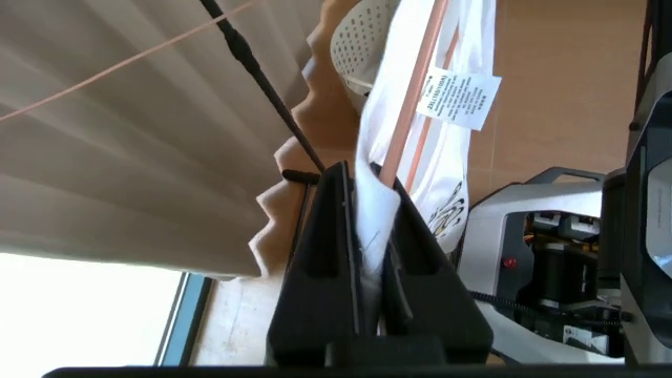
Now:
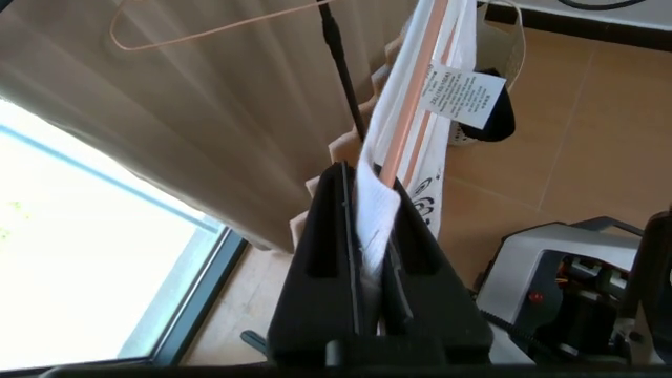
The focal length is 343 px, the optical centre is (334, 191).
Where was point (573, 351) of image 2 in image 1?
[554, 304]
